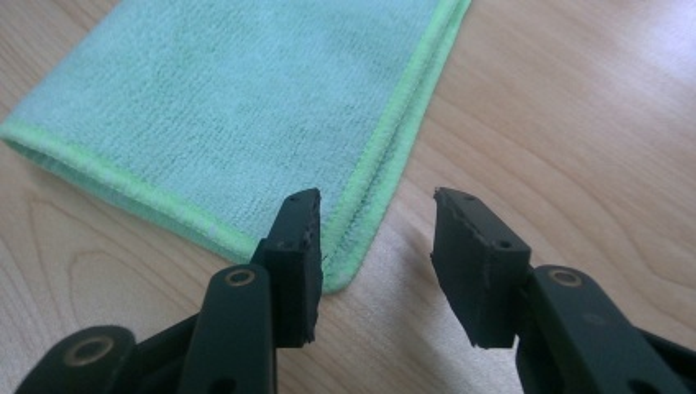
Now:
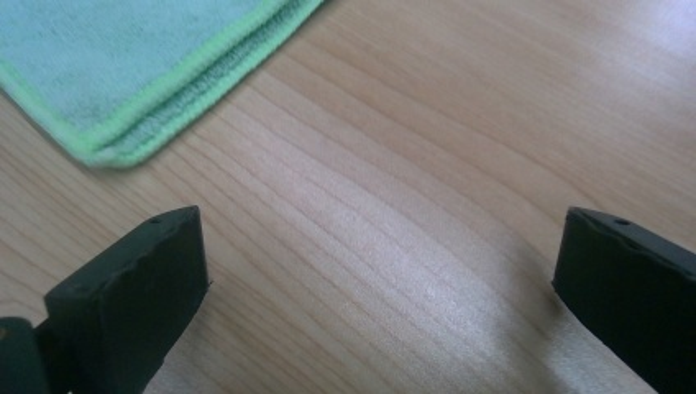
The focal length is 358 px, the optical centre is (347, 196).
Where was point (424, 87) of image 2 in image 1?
[460, 94]
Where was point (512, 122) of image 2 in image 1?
[536, 130]
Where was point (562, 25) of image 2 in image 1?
[584, 47]
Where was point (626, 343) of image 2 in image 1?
on the gripper
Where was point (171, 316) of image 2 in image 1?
on the gripper
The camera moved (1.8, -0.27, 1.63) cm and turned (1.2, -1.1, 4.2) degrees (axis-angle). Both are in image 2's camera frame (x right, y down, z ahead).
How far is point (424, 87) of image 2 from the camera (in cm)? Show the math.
In image 1: (460, 94)
Lens distortion: small
With the camera's turn undone = (460, 94) rotated by (-1.2, 1.1, -4.2) degrees = (459, 93)
Parallax in x = 459 - 424 = 35 px
Pixels from centre = 459 - 347 = 112 px
Depth = (focal length · move right - pixels from centre · move ahead) / parallax = (358 · 1.8 - 112 · 1.63) / 35 = (644.4 - 182.56) / 35 = 461.84 / 35 = 13.2 cm
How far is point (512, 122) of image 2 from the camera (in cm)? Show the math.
In image 1: (536, 130)
Lens distortion: small
With the camera's turn undone = (536, 130) rotated by (-1.2, 1.1, -4.2) degrees = (539, 123)
Parallax in x = 539 - 512 = 27 px
Pixels from centre = 539 - 347 = 192 px
Depth = (focal length · move right - pixels from centre · move ahead) / parallax = (358 · 1.8 - 192 · 1.63) / 27 = (644.4 - 312.96) / 27 = 331.44 / 27 = 12.3 cm
